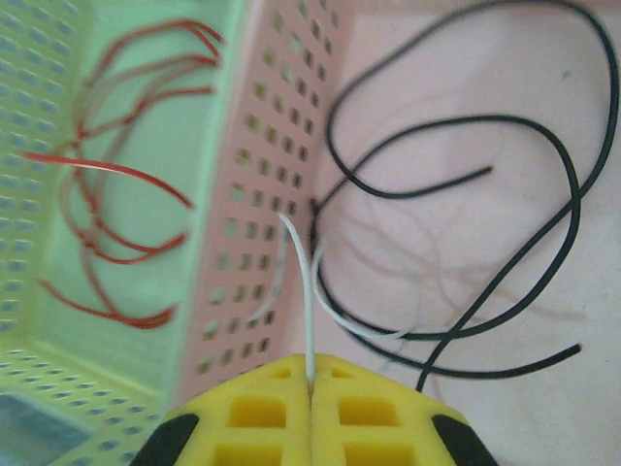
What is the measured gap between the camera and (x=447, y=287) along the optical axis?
0.187m

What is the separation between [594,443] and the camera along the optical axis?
0.162 m

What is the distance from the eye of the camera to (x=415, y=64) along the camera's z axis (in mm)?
199

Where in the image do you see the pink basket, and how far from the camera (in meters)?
[252, 194], 0.163 meters

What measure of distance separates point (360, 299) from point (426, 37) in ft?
0.466

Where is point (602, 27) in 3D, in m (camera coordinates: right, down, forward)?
(0.127, -0.089, 0.166)

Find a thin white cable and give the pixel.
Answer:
[306,292]

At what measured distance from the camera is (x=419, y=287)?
0.192 metres

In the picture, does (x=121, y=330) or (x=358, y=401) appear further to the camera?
(x=121, y=330)

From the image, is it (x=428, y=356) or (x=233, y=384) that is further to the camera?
(x=428, y=356)

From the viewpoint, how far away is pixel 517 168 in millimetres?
179

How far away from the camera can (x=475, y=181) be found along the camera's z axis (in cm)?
18.5

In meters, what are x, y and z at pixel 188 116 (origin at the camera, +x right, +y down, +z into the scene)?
(-0.083, -0.075, 0.249)

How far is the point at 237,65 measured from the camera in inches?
5.65

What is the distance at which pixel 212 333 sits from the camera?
15.8cm

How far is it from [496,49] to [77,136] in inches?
11.19

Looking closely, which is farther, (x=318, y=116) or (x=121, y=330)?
(x=121, y=330)

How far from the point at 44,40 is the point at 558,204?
33.3 cm
